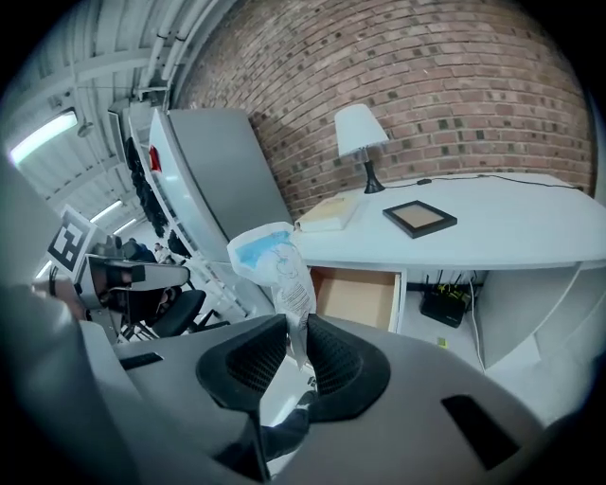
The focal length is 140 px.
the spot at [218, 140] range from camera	58.1 centimeters
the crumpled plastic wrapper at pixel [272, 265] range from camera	9.8 centimeters
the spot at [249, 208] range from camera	74.9 centimeters
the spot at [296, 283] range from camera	9.8 centimeters
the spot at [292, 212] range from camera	106.6 centimeters
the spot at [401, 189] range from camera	47.5 centimeters
